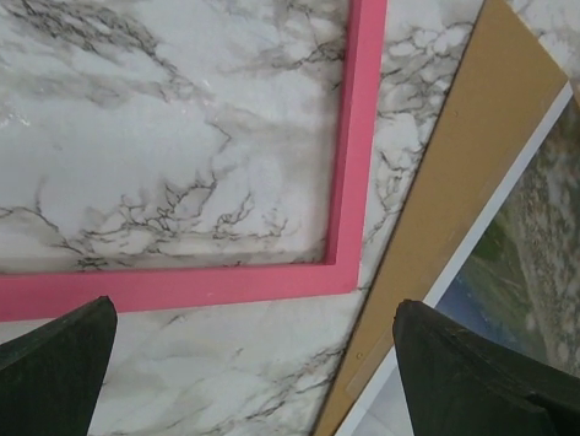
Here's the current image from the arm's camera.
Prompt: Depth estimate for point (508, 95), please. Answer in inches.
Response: 16.0 in

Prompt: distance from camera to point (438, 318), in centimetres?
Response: 12.1 cm

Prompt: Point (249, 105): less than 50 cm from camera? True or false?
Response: True

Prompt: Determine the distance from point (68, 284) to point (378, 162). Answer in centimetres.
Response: 21.9 cm

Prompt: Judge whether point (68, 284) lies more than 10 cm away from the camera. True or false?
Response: True

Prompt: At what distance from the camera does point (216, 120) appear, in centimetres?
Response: 27.7 cm

